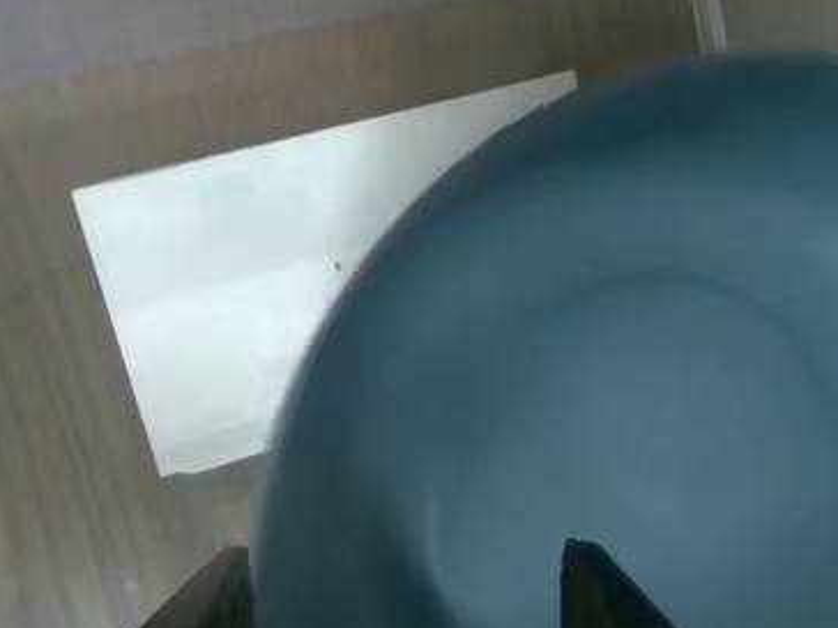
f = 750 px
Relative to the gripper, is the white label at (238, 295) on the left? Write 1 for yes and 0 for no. 1
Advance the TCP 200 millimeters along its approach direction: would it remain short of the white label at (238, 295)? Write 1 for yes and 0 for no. 0
